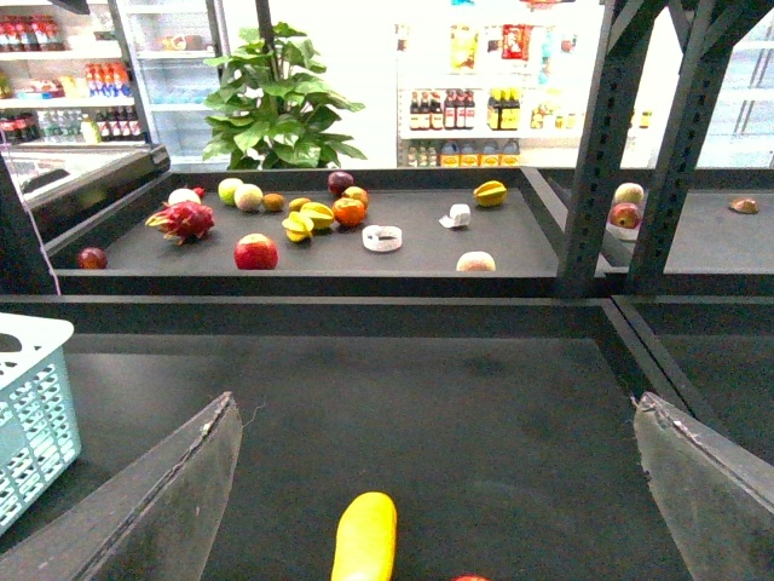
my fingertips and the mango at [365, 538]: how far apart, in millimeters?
441
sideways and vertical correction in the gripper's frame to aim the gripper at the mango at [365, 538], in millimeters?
left 31 / down 382
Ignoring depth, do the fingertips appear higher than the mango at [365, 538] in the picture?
yes
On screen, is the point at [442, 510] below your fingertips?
yes
